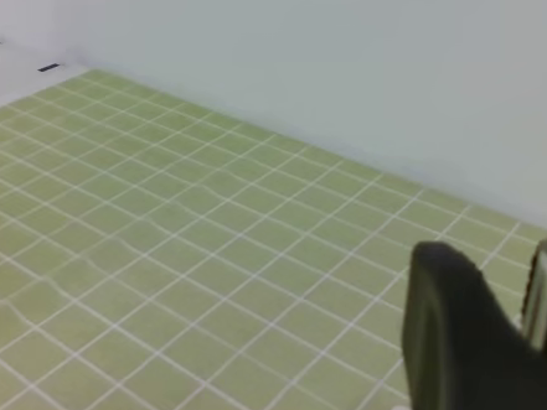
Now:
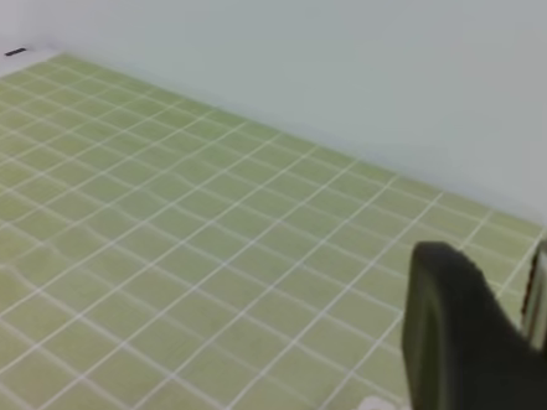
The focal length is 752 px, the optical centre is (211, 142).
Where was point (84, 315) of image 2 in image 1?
[120, 325]
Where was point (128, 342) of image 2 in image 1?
[162, 351]
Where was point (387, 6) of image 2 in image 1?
[412, 22]
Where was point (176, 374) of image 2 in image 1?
[209, 383]
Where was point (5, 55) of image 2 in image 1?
[39, 70]
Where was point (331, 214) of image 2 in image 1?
[359, 227]
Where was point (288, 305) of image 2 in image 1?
[317, 316]
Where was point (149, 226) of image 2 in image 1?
[180, 238]
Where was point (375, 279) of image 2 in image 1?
[402, 290]
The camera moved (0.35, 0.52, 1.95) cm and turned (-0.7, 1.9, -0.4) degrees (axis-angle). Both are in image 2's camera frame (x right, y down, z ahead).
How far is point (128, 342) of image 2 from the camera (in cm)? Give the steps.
Same point in image 1: (162, 351)
Lens distortion: small
With the camera's turn undone = (162, 351) rotated by (0.7, -1.9, 0.4) degrees = (136, 341)
Parallax in x = 136 - 128 = 8 px, too small to triangulate
Depth: about 54.7 cm
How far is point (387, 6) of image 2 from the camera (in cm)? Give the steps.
Same point in image 1: (412, 22)
Lens distortion: small
With the camera's turn undone = (412, 22) rotated by (0.7, -1.9, 0.4) degrees = (387, 15)
Parallax in y = 15 - 6 = 9 px, too small to triangulate
Depth: about 71.1 cm
